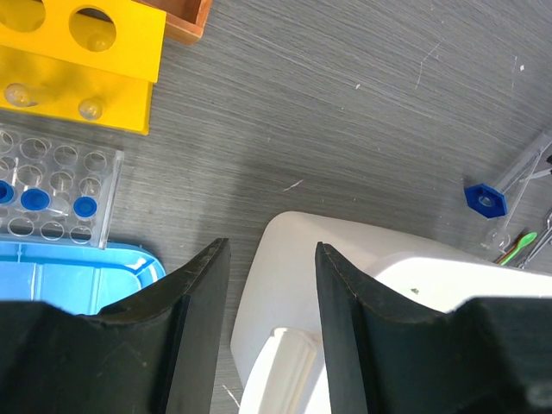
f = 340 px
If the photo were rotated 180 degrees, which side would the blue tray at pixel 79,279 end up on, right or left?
right
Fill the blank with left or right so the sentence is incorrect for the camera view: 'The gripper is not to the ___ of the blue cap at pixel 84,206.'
right
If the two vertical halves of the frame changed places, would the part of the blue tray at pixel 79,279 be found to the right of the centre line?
yes
